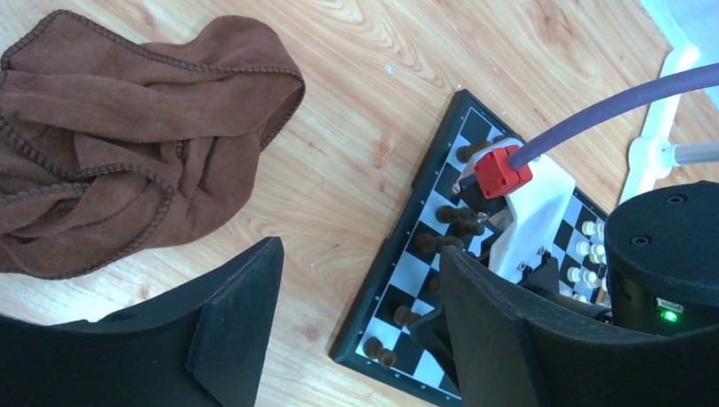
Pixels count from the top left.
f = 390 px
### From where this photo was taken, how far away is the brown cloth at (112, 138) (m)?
0.242

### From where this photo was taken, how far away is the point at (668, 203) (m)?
0.134

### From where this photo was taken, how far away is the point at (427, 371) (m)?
0.349

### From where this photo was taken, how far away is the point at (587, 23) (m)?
0.482

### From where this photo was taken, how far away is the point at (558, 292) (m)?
0.229

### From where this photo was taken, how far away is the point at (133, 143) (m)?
0.247

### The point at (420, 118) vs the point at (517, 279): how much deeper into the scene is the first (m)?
0.160

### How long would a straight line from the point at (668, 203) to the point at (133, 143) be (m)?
0.283

